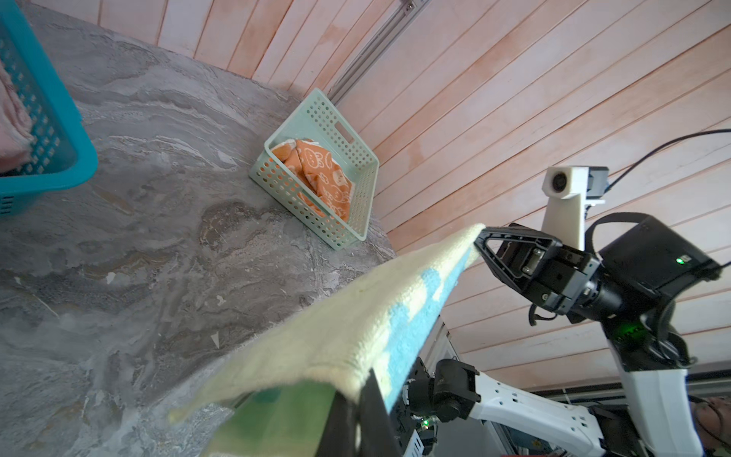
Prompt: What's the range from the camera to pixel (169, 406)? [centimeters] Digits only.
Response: 27.5

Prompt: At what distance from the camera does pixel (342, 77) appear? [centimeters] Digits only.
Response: 80.1

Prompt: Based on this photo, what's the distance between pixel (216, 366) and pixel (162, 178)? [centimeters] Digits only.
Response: 25.7

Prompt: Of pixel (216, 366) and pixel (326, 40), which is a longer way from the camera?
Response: pixel (326, 40)

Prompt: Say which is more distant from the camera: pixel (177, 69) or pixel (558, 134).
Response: pixel (558, 134)

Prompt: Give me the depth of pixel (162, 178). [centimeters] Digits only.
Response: 36.8

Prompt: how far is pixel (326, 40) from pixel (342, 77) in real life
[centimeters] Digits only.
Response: 14.8

